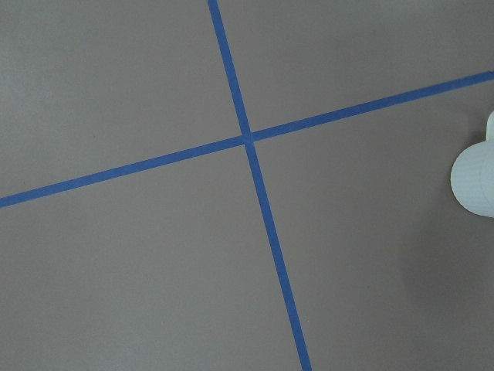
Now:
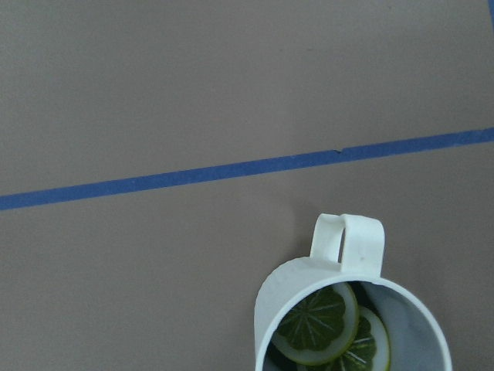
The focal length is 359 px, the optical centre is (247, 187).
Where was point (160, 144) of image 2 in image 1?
[376, 89]
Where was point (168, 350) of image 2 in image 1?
[396, 217]
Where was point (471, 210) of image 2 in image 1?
out of view
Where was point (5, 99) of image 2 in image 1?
[274, 72]
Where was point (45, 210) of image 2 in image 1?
[309, 139]
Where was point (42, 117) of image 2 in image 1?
[299, 81]
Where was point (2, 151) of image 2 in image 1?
[277, 105]
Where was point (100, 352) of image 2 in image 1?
[354, 222]
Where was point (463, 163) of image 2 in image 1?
out of view
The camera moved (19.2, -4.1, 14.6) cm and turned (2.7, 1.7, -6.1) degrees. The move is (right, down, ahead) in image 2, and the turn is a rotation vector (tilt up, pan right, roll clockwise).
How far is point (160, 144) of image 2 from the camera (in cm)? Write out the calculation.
Same point in image 1: (376, 89)
Lens distortion: small
Corrected for the turn = (376, 89) rotated by (-2.7, -1.7, 6.1) degrees = (371, 121)
Disparity in x = 371 - 160 = 211 px
Pixels from centre = 371 - 247 = 124 px
Depth = (focal length · move right - pixels from centre · move ahead) / disparity = (359 · 19.2 - 124 · 14.6) / 211 = (6892.8 - 1810.4) / 211 = 5082.4 / 211 = 24.1 cm
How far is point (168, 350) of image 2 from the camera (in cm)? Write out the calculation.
Same point in image 1: (396, 217)
Lens distortion: small
Corrected for the turn = (396, 217) rotated by (-2.7, -1.7, 6.1) degrees = (380, 249)
Disparity in x = 380 - 168 = 212 px
Pixels from centre = 380 - 247 = 133 px
Depth = (focal length · move right - pixels from centre · move ahead) / disparity = (359 · 19.2 - 133 · 14.6) / 212 = (6892.8 - 1941.8) / 212 = 4951 / 212 = 23.4 cm
